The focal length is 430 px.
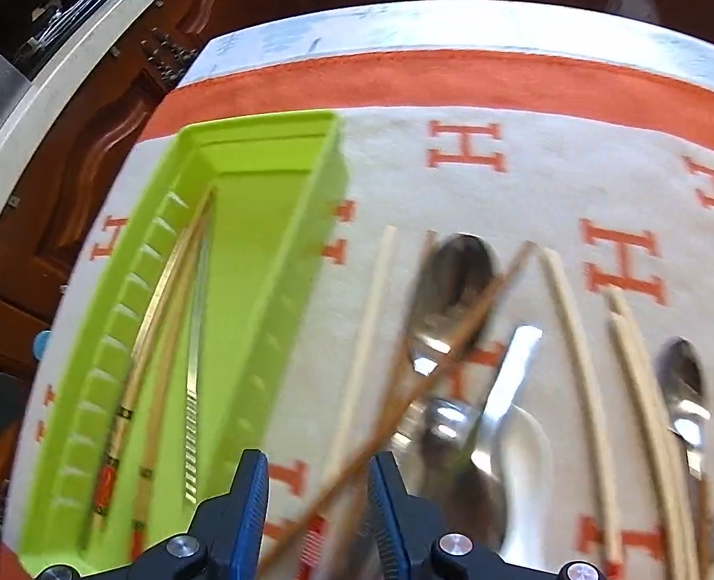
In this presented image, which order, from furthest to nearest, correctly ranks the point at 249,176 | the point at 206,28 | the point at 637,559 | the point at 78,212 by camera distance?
the point at 206,28, the point at 78,212, the point at 249,176, the point at 637,559

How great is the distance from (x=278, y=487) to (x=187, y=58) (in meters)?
0.63

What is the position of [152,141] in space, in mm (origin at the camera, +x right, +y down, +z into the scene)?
(-184, -146, 348)

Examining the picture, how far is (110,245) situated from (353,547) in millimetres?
282

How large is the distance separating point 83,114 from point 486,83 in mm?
425

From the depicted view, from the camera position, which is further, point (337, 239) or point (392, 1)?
point (392, 1)

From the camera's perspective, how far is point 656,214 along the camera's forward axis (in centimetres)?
19.9

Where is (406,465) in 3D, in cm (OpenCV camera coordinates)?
(2.3, 7.6, 17.6)

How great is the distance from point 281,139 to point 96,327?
0.16 metres

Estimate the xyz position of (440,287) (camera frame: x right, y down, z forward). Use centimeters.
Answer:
(3.7, -0.2, 18.9)

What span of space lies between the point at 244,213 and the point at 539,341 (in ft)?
0.62

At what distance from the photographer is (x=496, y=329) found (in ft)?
0.64

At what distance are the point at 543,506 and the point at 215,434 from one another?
0.460ft

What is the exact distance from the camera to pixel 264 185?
0.892 feet

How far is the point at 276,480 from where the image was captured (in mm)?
186

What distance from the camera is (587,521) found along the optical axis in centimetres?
14.4

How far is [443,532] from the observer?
0.08 meters

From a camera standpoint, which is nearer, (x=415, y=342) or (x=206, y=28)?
(x=415, y=342)

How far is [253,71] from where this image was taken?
13.74 inches

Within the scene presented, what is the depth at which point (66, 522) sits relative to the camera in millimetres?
182

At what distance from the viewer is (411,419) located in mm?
183

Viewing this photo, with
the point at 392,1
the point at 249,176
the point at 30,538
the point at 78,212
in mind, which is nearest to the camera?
the point at 30,538

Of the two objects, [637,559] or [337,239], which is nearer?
[637,559]
